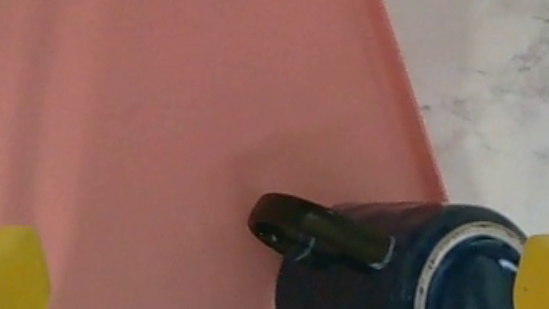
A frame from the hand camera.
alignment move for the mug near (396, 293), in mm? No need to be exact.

right: 39 mm, down: 111 mm

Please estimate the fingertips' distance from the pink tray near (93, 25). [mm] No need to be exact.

205 mm

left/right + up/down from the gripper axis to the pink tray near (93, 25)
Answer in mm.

left: 83 mm, down: 50 mm

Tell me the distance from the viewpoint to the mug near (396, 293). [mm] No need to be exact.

229 mm

